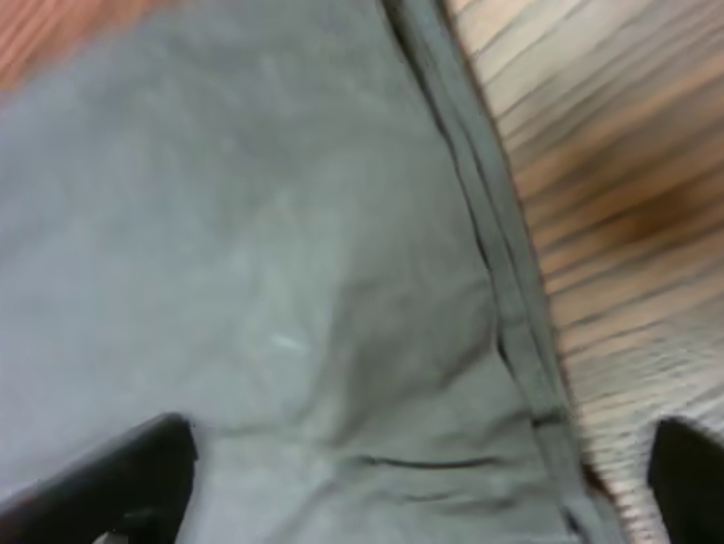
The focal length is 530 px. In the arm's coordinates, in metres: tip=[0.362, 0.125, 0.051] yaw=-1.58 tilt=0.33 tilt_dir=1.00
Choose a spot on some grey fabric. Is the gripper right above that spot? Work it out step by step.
Grey fabric: pixel (219, 246)
Going straight down, the gripper lands at: (481, 321)
Gap right in the image ≈ -0.087 m
Gap up in the image ≈ 0.014 m
Image right, in the arm's axes = (cos(yaw), sin(yaw)) = (cos(-1.58), sin(-1.58)) = (-0.009, -1.000)
Image up, in the arm's axes = (-sin(yaw), cos(yaw)) = (1.000, -0.009)
Move = gap right · image right + gap up · image up = -0.087 · (-0.009, -1.000) + 0.014 · (1.000, -0.009) = (0.015, 0.087) m
Target = tip + move = (0.362, 0.125) + (0.015, 0.087) = (0.377, 0.212) m
Length of the move = √(0.015² + 0.087²) = 0.088 m
Lined up (within 0.02 m)? 0.088 ≥ 0.02, so no
